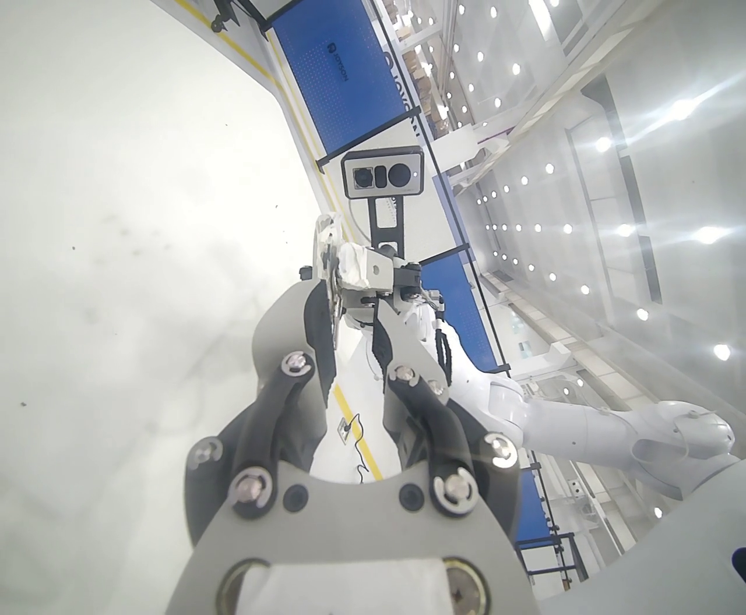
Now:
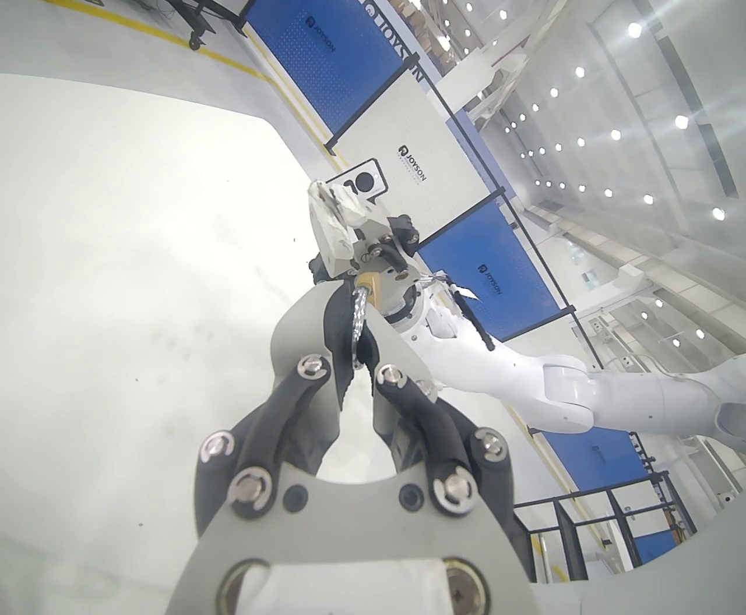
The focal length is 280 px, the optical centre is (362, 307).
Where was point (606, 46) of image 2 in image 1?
[576, 152]
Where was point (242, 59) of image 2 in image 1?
[258, 58]
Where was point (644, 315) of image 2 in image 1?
[566, 391]
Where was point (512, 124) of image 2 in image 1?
[483, 198]
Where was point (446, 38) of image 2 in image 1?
[445, 108]
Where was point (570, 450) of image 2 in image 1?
hidden
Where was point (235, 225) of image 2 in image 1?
[220, 161]
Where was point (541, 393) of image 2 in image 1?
[485, 407]
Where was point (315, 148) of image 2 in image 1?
[307, 161]
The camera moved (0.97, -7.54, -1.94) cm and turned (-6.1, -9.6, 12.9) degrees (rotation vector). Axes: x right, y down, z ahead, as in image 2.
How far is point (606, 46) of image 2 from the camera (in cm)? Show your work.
Same point in image 1: (576, 152)
Lens distortion: too large to triangulate
Estimated depth ≈ 370.8 cm
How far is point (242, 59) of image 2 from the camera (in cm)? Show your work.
Same point in image 1: (258, 58)
Lens distortion: too large to triangulate
Estimated depth ≈ 238.2 cm
